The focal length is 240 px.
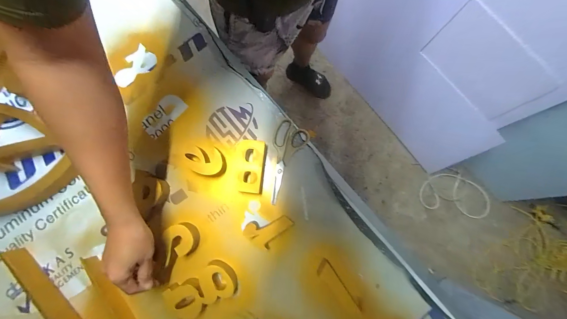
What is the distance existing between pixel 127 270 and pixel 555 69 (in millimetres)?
1189

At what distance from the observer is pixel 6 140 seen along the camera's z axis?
0.557 m

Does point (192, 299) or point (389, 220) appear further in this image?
point (389, 220)

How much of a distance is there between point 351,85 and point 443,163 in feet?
1.976

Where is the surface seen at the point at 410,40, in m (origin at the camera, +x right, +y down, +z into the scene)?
(0.530, -0.496, 0.998)

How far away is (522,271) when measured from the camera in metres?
1.288

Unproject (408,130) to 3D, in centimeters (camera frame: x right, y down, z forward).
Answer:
(65.4, -15.4, 124.9)

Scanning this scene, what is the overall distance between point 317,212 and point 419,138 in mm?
960

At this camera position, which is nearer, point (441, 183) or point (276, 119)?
point (276, 119)

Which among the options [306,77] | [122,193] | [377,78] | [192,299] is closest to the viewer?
[122,193]

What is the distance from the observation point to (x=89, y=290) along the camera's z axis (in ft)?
1.655

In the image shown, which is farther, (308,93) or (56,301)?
(308,93)

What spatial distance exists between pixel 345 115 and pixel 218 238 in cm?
104.6

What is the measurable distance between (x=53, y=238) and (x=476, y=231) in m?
1.771

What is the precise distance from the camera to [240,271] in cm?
50.2

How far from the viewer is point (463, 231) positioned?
4.335 ft

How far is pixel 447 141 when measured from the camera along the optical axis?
1.110 metres

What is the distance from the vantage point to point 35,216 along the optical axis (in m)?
0.519

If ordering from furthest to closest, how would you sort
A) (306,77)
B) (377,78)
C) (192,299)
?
(306,77), (377,78), (192,299)

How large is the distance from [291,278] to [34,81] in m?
0.506

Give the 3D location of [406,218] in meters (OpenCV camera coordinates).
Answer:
(0.643, 0.311, 1.254)

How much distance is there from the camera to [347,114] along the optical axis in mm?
1338

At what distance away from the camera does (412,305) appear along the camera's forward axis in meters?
0.493
